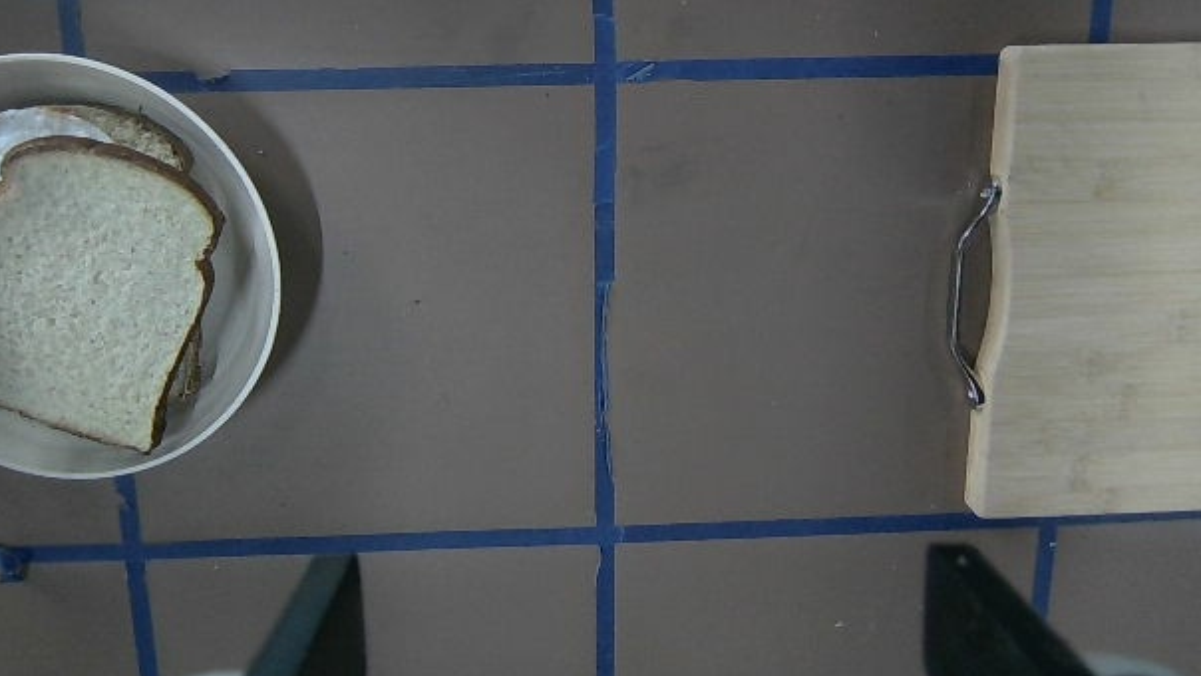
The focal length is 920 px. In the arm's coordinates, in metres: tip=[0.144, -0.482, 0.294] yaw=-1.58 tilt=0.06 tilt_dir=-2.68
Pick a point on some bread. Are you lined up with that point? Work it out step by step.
Bread: pixel (76, 287)
Where the gripper would land: (577, 268)
Offset right in the image: about -0.222 m
Offset up in the image: about 0.005 m, ignoring height (the point only appears below the landing spot because of the viewpoint)
Image right, in the arm's axes = (cos(yaw), sin(yaw)) = (cos(-1.58), sin(-1.58)) = (-0.009, -1.000)
Image up, in the arm's axes = (-sin(yaw), cos(yaw)) = (1.000, -0.009)
Move = offset right * image right + offset up * image up = -0.222 * (-0.009, -1.000) + 0.005 * (1.000, -0.009) = (0.007, 0.222) m
New position = tip + move = (0.144, -0.482) + (0.007, 0.222) = (0.151, -0.260) m
Length of the move = sqrt(0.007^2 + 0.222^2) = 0.222 m
Lined up (within 0.02 m)? 0.222 >= 0.02, so no
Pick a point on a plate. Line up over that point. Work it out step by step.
Plate: pixel (239, 321)
Where the gripper would land: (577, 268)
Offset right in the image: about -0.165 m
Offset up in the image: about -0.022 m
Image right, in the arm's axes = (cos(yaw), sin(yaw)) = (cos(-1.58), sin(-1.58)) = (-0.009, -1.000)
Image up, in the arm's axes = (-sin(yaw), cos(yaw)) = (1.000, -0.009)
Move = offset right * image right + offset up * image up = -0.165 * (-0.009, -1.000) + (-0.022) * (1.000, -0.009) = (-0.021, 0.165) m
New position = tip + move = (0.144, -0.482) + (-0.021, 0.165) = (0.123, -0.317) m
Length of the move = sqrt((-0.021)^2 + 0.165^2) = 0.166 m
Already lined up (within 0.02 m)? 0.166 >= 0.02, so no
